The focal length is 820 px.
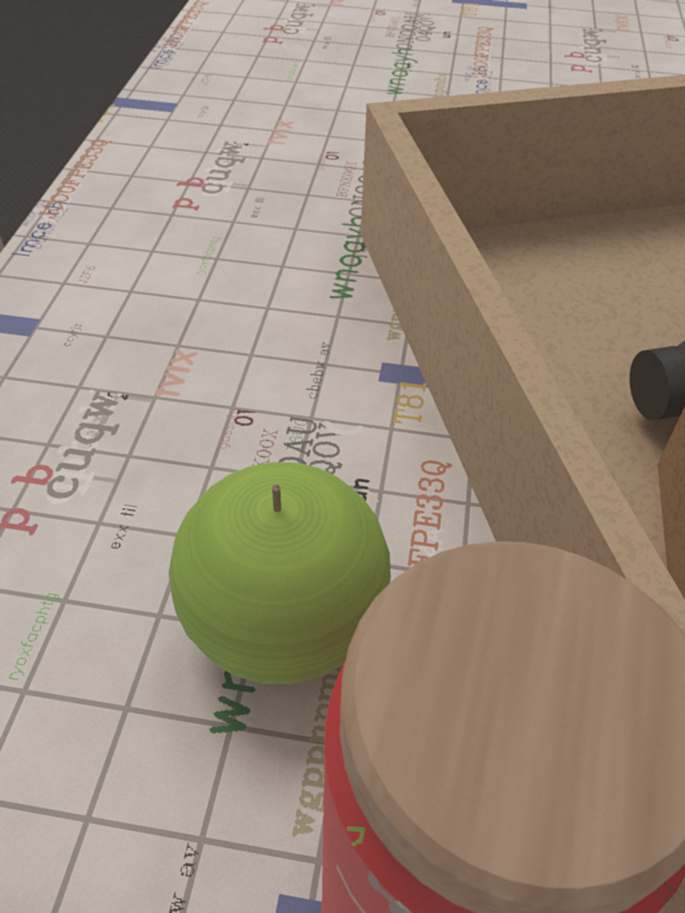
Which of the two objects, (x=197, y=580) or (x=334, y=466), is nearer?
(x=197, y=580)

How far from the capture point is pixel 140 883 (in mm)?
241

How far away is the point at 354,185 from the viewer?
497mm

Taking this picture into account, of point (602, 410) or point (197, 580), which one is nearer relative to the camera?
point (197, 580)

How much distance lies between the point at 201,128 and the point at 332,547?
1.282 feet

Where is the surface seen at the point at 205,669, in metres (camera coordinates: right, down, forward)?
(-0.048, 0.074, 0.287)

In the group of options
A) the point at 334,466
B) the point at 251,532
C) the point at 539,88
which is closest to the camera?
the point at 251,532

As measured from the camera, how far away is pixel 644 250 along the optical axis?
454 millimetres

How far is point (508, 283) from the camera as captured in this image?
16.98 inches

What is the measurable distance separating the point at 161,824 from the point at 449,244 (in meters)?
0.23

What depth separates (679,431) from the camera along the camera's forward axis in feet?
1.07

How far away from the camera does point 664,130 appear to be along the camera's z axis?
0.45 meters

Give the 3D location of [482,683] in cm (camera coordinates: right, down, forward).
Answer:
(2.2, 3.6, 12.9)

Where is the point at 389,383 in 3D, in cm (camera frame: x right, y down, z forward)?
(2.2, -3.4, 38.4)

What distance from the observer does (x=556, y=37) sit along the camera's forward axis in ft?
2.13

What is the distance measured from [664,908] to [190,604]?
16.3 cm

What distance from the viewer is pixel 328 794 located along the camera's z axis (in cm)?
14.1

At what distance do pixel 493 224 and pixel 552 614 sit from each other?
0.37m

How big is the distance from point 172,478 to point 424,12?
1.700 feet

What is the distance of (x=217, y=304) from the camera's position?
1.376 ft

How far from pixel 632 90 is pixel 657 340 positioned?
0.13 metres

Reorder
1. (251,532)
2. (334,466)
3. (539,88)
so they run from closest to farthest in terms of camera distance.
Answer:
(251,532)
(334,466)
(539,88)

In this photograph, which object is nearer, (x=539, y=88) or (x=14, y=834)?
(x=14, y=834)
